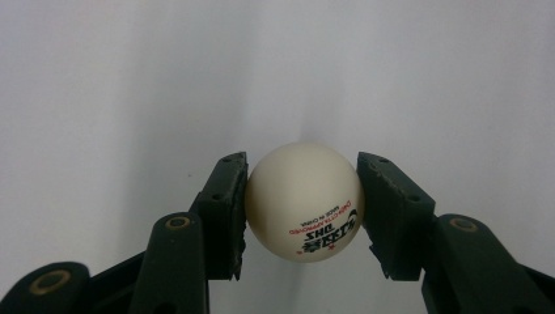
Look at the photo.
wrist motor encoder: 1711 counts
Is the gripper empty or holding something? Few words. Holding something between its fingers
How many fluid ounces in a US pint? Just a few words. 16 fluid ounces
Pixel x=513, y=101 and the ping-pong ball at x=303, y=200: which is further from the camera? pixel x=513, y=101
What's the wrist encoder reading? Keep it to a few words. 1711 counts
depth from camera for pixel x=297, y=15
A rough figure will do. 159 mm
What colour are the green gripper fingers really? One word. Black
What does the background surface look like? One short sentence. It's a plain, pale grey-white surface.
